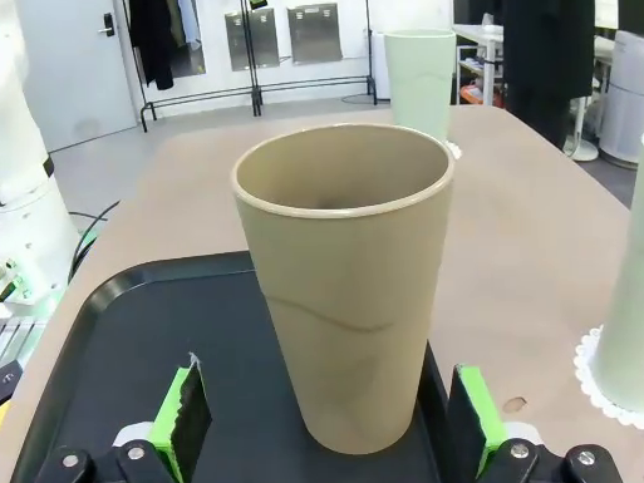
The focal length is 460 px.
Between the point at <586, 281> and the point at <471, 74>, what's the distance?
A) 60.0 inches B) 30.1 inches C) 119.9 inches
C
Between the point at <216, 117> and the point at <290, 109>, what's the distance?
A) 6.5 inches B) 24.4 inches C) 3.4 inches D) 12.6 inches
B
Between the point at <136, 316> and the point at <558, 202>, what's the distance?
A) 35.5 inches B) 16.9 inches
B
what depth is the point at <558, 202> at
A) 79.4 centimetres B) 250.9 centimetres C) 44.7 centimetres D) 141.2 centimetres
C
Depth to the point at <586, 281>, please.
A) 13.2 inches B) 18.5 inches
A
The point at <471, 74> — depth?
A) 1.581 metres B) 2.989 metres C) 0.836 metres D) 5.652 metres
B
